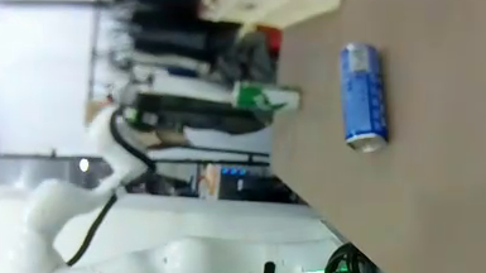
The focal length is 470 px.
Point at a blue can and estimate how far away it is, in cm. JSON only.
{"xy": [360, 66], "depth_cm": 57.2}
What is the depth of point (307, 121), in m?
0.877
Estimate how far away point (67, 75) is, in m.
2.001
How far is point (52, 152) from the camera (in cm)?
209.4
